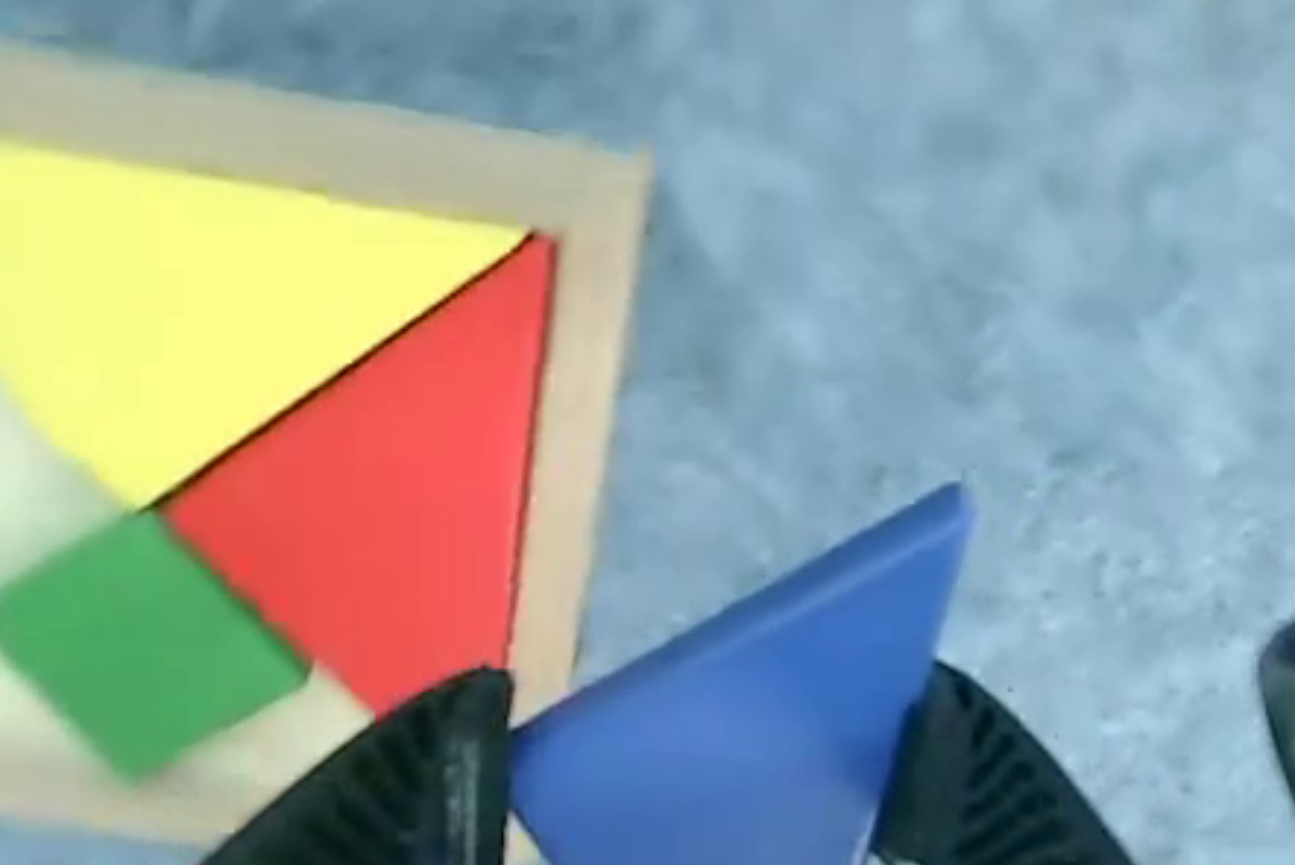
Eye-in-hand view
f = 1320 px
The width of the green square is 3.5 centimeters.
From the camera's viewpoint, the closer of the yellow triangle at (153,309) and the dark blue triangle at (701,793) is the dark blue triangle.
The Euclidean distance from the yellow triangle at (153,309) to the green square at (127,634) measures 5.1 centimeters.
